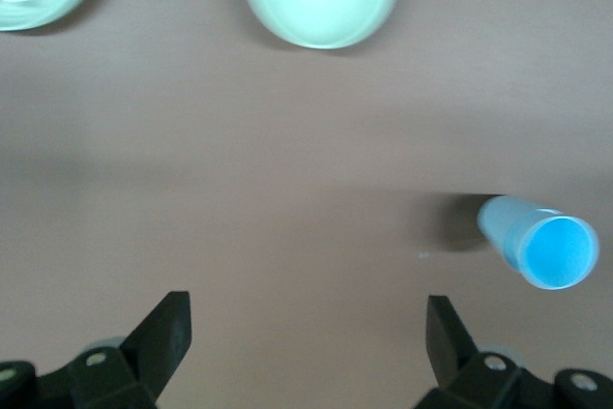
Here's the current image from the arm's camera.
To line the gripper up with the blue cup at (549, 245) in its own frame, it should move 23.2 centimeters right and 4.3 centimeters down.
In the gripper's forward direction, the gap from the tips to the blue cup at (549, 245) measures 24.5 centimeters.
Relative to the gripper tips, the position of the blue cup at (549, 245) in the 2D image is higher.
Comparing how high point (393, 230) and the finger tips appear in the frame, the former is higher.
